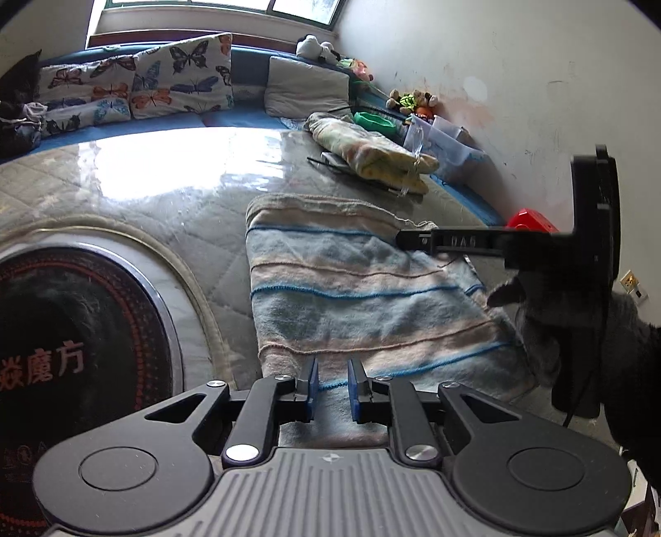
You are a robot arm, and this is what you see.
round black cooktop (x, y): [74, 355]
quilted table cover (x, y): [165, 198]
